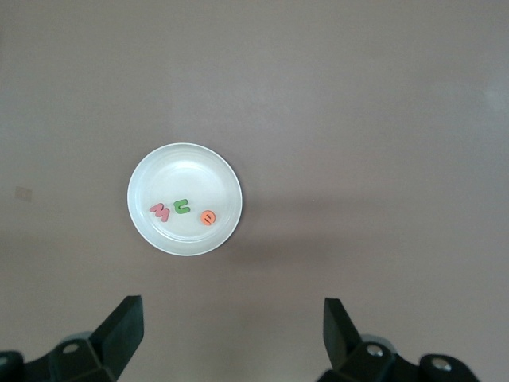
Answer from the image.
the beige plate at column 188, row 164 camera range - 542 mm
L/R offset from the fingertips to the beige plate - 106 mm left
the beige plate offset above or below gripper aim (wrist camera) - 64 mm up
